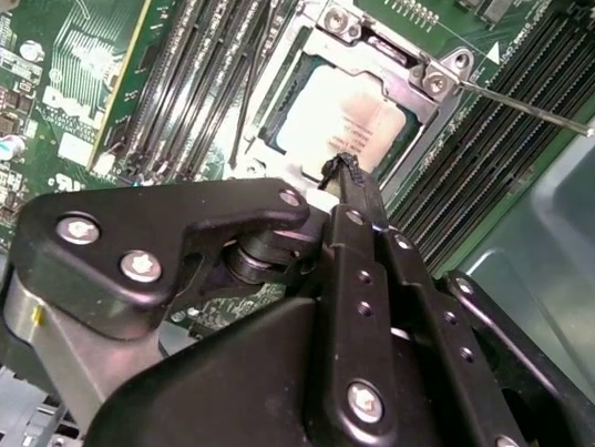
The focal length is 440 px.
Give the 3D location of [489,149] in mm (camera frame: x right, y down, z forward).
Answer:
(84, -32, 187)

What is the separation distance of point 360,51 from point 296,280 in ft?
0.317

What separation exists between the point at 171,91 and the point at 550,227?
0.167 m

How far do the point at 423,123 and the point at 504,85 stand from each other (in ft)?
0.118

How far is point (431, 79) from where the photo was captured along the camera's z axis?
0.170 meters

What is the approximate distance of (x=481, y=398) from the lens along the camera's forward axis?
0.248 ft

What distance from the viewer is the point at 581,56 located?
6.53 inches

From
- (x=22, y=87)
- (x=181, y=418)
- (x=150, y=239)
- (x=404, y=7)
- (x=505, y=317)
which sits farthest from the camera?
(x=22, y=87)

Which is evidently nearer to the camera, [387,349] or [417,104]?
[387,349]

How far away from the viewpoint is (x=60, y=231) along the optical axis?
0.236 ft

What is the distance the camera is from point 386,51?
167 mm

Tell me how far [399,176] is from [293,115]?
0.055m

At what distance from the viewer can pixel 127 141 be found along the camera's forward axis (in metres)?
0.187

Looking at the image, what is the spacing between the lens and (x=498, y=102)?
177mm

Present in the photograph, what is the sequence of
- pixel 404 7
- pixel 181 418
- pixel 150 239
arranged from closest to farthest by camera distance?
pixel 181 418
pixel 150 239
pixel 404 7

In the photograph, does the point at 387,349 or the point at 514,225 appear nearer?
the point at 387,349

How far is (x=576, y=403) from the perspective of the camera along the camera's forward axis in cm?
9.3

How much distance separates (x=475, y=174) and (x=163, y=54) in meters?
0.141

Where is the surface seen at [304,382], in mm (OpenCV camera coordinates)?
(1, 26, 73)

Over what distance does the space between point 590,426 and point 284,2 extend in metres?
0.160

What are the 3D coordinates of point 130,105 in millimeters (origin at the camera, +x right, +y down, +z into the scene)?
(-65, -46, 173)

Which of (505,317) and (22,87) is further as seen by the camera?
(22,87)

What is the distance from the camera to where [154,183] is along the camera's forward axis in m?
0.193
